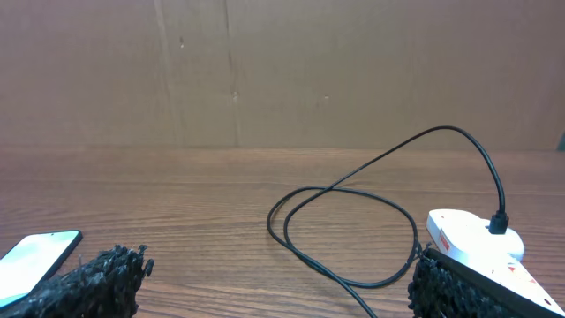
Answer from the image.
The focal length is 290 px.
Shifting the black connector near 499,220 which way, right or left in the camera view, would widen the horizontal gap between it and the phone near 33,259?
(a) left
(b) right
b
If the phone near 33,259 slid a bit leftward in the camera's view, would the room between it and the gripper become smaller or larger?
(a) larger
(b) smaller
a
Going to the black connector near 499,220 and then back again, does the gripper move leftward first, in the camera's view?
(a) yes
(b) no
b
